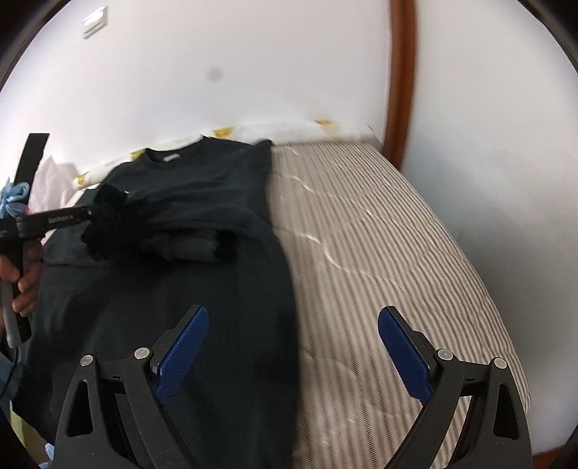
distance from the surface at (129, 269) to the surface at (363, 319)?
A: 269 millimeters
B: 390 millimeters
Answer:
A
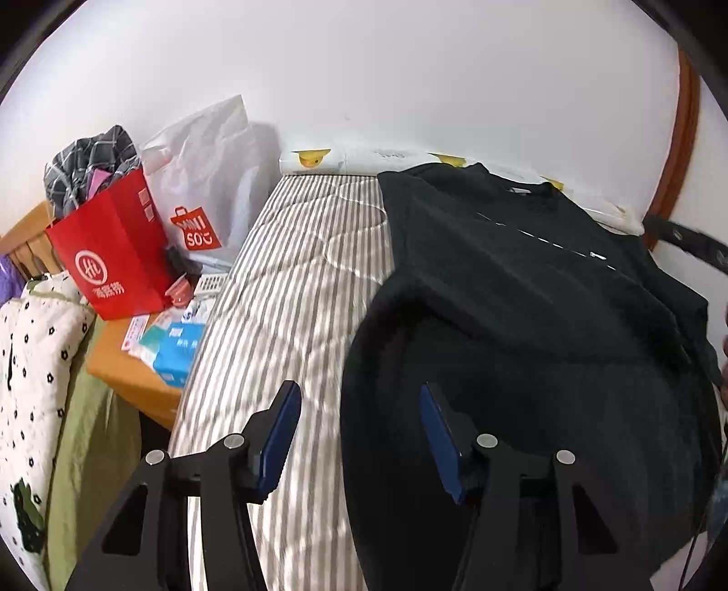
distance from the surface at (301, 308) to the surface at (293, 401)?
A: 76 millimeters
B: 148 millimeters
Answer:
B
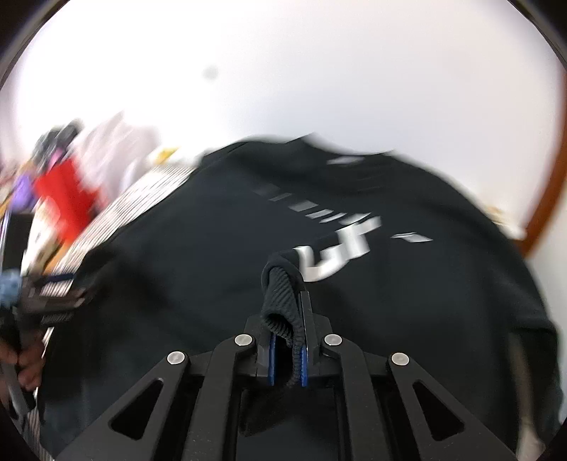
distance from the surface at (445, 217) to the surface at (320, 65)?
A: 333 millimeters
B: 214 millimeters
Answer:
A
